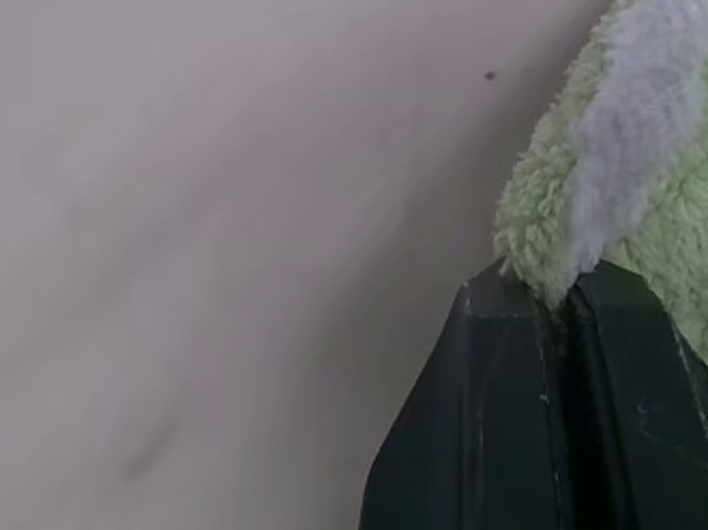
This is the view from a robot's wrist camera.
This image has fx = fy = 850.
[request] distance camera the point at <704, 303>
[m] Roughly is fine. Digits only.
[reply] 0.09
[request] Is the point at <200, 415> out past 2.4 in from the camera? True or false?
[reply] true
